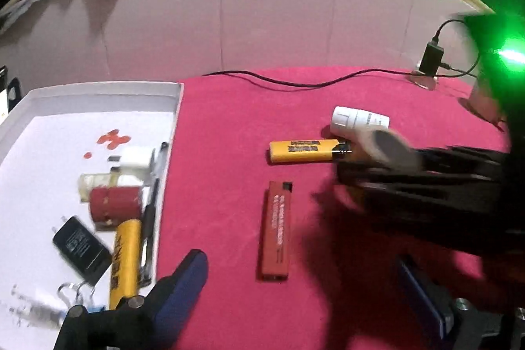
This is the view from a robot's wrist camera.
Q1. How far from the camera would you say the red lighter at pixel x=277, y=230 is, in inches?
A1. 6.5

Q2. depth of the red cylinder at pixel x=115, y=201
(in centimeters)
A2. 13.5

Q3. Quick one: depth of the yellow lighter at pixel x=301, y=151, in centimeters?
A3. 22.2

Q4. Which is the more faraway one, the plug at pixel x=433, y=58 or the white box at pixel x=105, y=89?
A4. plug

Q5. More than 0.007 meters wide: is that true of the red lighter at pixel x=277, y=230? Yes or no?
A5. Yes

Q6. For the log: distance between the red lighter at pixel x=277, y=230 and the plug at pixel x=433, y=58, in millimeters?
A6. 459

